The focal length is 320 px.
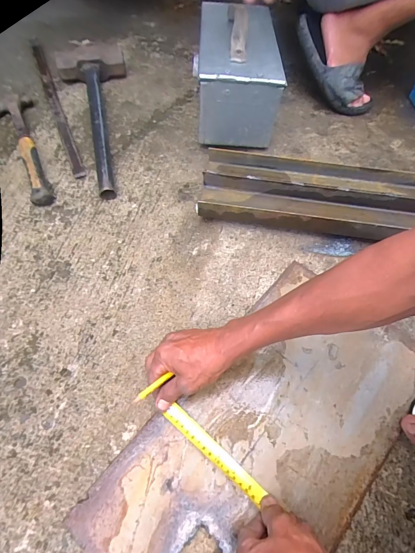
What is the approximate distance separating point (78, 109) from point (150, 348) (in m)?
0.529

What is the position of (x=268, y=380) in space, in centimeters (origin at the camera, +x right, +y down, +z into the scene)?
(8.8, 14.8, 45.4)

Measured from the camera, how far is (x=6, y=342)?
0.475 meters

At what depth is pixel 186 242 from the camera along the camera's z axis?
566mm

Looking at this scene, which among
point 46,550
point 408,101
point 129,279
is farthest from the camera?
point 408,101

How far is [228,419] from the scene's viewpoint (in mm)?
430

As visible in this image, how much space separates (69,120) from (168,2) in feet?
1.654

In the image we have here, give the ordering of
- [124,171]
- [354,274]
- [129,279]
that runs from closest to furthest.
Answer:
[354,274]
[129,279]
[124,171]

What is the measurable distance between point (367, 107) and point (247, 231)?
48.1 cm

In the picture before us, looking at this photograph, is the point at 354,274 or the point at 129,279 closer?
the point at 354,274

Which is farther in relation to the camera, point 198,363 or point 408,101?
point 408,101

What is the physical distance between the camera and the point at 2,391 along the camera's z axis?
446mm

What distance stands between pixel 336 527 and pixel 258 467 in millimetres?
108

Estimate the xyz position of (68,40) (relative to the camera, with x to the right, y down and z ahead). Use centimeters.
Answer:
(-32.6, -55.4, 74.7)

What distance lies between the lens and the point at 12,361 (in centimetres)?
46.4

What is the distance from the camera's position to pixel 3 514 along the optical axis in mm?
383

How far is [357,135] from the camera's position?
0.709 m

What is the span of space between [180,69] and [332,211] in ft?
1.618

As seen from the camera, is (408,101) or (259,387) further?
(408,101)

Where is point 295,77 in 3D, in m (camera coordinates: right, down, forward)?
(0.215, -0.489, 0.779)

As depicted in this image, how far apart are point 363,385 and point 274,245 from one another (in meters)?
0.261

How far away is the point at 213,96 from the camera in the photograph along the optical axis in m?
0.549

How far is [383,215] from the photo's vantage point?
0.583 metres
